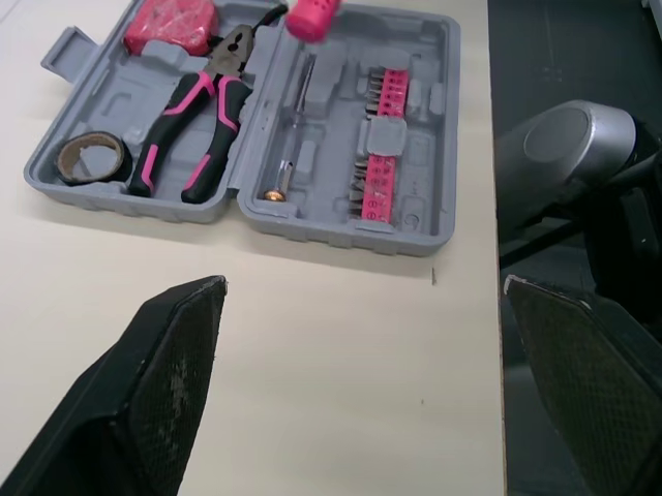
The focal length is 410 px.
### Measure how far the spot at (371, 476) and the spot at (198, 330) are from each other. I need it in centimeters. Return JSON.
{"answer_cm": 14.2}

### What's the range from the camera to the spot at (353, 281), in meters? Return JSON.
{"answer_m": 0.223}

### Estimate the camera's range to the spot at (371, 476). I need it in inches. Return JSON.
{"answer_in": 7.2}

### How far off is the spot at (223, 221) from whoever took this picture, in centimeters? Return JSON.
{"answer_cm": 23.8}

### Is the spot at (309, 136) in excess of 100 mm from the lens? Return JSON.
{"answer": true}

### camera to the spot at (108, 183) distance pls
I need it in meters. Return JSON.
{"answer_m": 0.233}

